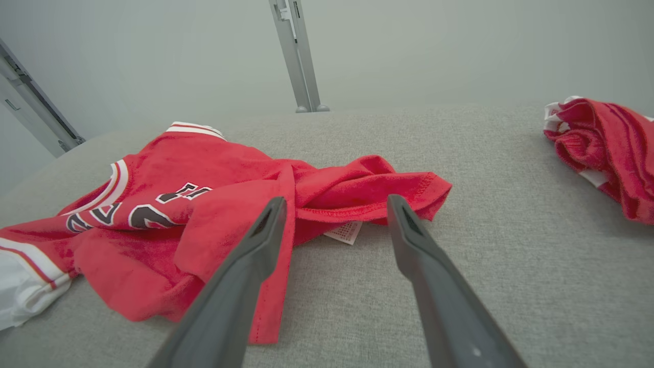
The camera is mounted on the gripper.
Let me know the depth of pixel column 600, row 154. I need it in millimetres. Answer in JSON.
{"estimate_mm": 191}

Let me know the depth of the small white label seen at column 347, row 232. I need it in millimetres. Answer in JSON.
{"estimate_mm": 215}

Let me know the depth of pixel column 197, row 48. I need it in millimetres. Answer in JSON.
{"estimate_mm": 719}

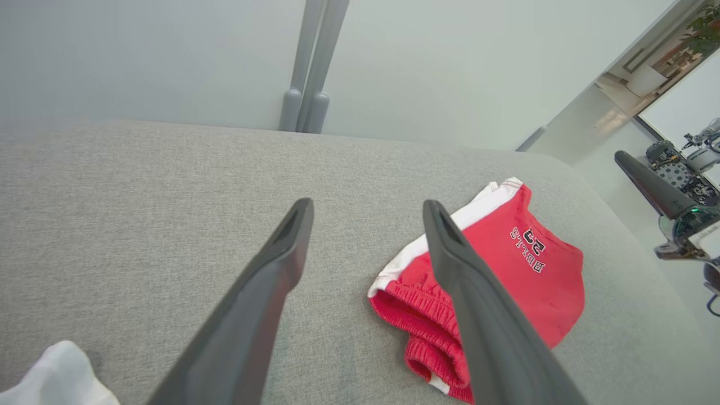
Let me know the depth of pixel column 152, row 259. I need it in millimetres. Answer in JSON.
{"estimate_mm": 207}

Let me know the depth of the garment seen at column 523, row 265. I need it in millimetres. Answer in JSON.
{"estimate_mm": 330}

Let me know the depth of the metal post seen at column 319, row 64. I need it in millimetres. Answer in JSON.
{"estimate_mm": 604}

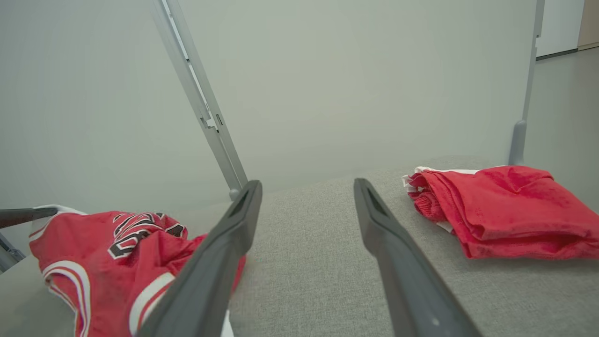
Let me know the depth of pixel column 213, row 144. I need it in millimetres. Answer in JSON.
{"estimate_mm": 761}

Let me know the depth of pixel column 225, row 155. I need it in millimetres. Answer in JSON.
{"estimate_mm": 777}

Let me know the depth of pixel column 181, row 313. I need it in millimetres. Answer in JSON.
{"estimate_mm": 55}

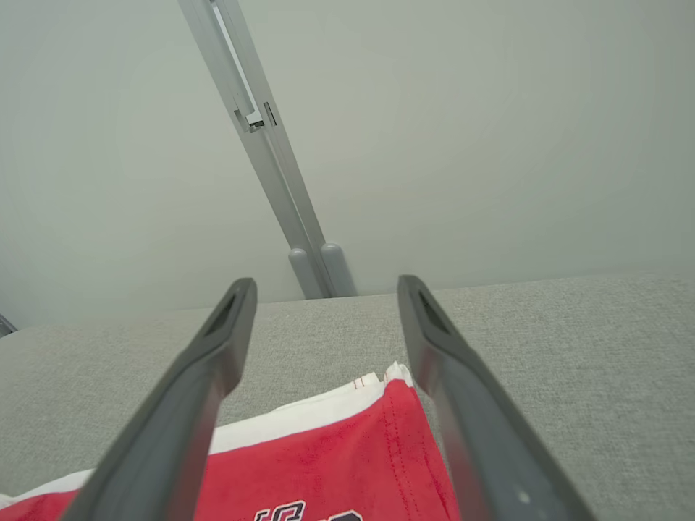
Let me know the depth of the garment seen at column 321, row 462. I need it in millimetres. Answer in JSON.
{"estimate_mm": 199}

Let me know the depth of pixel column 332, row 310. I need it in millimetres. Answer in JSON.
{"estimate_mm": 355}

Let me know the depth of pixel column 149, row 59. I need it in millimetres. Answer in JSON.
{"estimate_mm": 506}

